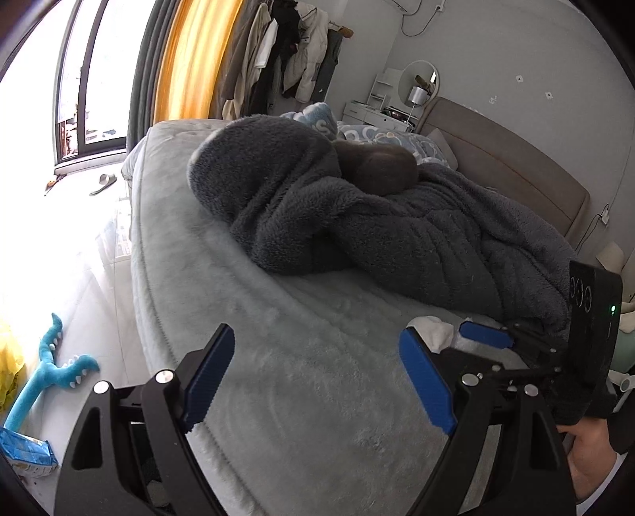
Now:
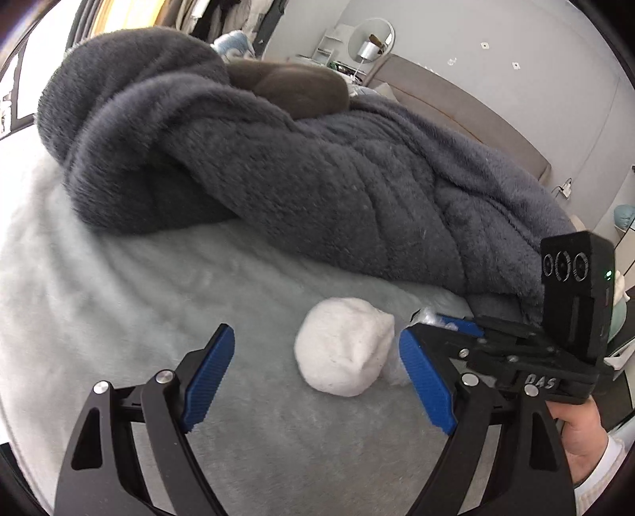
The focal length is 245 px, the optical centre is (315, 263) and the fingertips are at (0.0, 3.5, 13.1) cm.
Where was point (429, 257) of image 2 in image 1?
[476, 293]
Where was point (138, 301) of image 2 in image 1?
[314, 315]
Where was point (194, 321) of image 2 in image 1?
[348, 327]
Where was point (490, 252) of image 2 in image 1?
[518, 288]
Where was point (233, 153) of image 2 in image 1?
[374, 235]
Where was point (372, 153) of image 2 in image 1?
[438, 222]
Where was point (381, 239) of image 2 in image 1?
[445, 282]
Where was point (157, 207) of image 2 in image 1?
[313, 259]
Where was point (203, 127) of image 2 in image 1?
[358, 219]
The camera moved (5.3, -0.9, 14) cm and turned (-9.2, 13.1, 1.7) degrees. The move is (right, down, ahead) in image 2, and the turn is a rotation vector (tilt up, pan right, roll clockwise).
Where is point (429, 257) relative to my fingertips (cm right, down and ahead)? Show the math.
In image 1: (476, 293)
Lens distortion: too large to triangulate
Depth by eye ~ 26.1 cm
Right of the camera ~ 13.1 cm
Down from the camera ~ -0.7 cm
From the fingertips = (right, down, depth) - fingertips = (13.1, -0.7, 26.1) - (0.0, 3.5, 13.1) = (13.1, -4.2, 13.0) cm
Is that point where the fingertips would close? no
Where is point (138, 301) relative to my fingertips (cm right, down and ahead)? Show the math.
In image 1: (314, 315)
Lens distortion: too large to triangulate
Depth by eye ~ 12.6 cm
Right of the camera ~ -11.4 cm
Down from the camera ~ 2.4 cm
From the fingertips = (right, down, depth) - fingertips = (-11.4, 2.4, 12.6) - (0.0, 3.5, 13.1) = (-11.4, -1.1, -0.5) cm
Is that point where the fingertips would close? no
